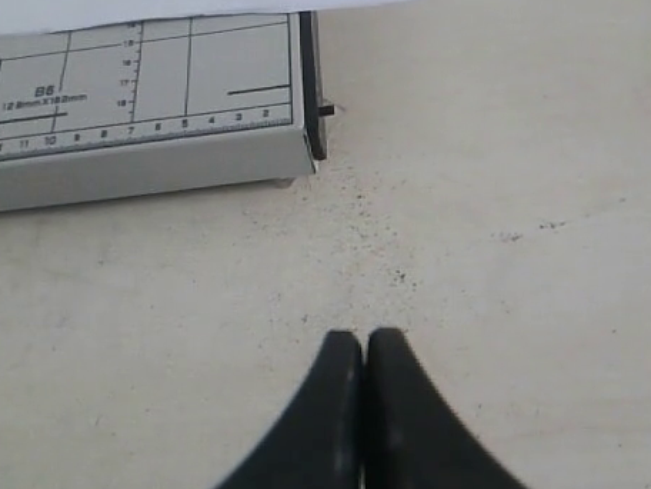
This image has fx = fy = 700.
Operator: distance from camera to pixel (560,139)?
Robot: 27.6 cm, roughly.
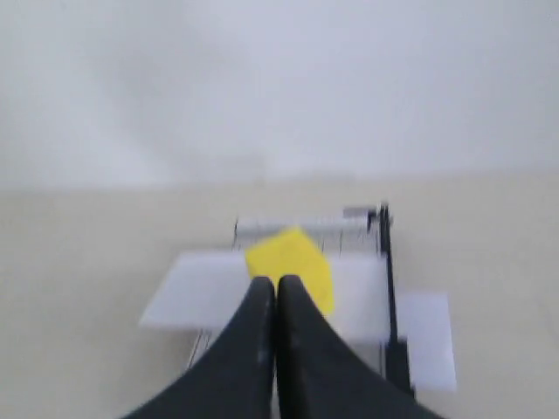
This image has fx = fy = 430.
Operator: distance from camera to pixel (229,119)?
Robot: 64.6 cm, roughly.
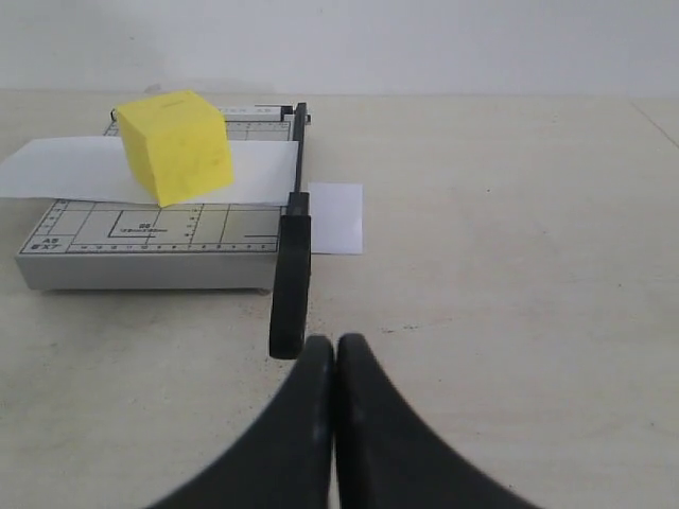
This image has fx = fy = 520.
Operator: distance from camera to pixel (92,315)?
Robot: 36.3 cm, roughly.
